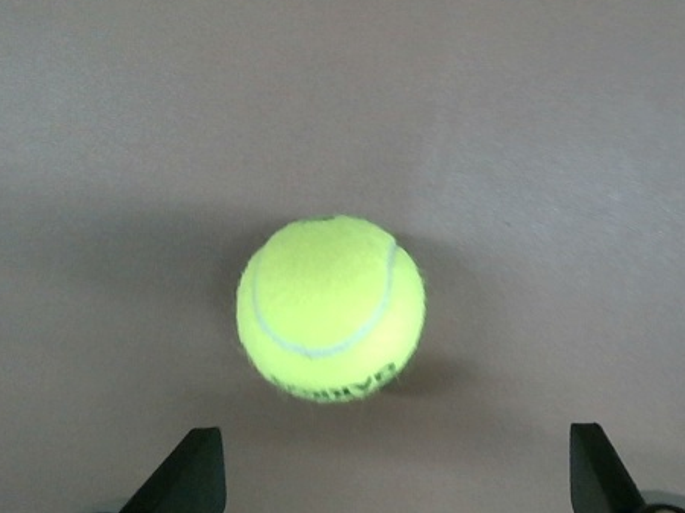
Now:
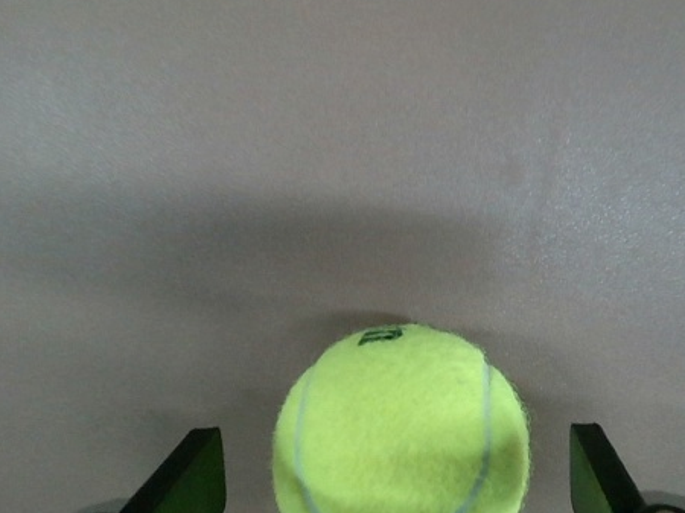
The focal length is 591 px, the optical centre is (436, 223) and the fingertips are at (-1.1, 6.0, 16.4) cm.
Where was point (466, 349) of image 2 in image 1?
[378, 230]
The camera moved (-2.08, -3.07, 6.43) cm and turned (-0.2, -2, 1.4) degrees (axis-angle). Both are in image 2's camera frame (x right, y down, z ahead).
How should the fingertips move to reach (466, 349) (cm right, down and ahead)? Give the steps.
Same point in image 1: (378, 230)
Lens distortion: small
Corrected for the turn = (378, 230) rotated by (0.2, 2, -1.4) degrees = (399, 229)
Parallax in y = 229 - 349 = -120 px
Pixels from centre = 229 - 223 = 6 px
Depth = (focal length * move down - pixels from centre * move ahead) / parallax = (591 * (-3.07) - 6 * 6.43) / (-120) = (-1814.37 - 38.58) / (-120) = -1852.95 / (-120) = 15.4 cm
Right of the camera = (x - centre x) * depth / focal length = (466 - 436) * 15.4 / 591 = 0.8 cm
Down from the camera = (y - centre y) * depth / focal length = (349 - 223) * 15.4 / 591 = 3.3 cm
From the fingertips = (right, down, depth) - fingertips = (0.8, 3.3, 15.4) - (-1.1, 6.0, 16.4) = (1.9, -2.7, -1.0) cm
Between the fingers? no
